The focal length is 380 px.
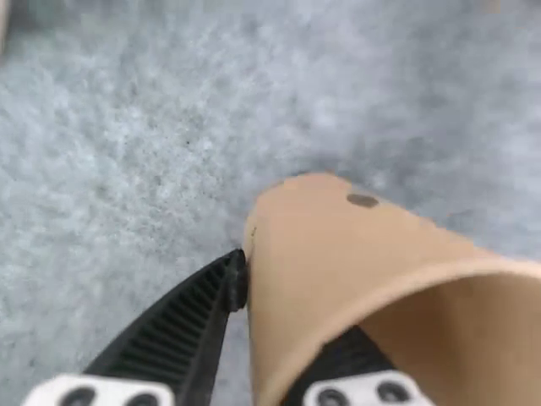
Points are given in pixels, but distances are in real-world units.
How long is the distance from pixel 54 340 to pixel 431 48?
22.2 centimetres

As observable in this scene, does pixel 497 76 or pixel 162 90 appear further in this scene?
pixel 497 76

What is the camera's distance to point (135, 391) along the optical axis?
0.238ft

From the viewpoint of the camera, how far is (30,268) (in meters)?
0.167

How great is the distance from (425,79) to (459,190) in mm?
62

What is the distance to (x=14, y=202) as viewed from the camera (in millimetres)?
161

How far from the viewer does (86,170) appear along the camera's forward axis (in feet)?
0.540

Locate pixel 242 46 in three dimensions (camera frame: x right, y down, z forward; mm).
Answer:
(-11, -66, 167)

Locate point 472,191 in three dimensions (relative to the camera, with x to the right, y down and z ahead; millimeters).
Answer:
(111, -4, 207)

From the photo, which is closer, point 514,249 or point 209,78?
point 209,78

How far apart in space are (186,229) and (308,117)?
0.077 meters

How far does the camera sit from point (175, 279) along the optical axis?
18.1 centimetres

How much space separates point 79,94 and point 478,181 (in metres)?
0.199

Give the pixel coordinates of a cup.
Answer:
[371, 280]

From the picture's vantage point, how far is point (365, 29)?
17.6 cm

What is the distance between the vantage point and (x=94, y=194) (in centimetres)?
16.7

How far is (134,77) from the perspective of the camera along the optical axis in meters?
0.161
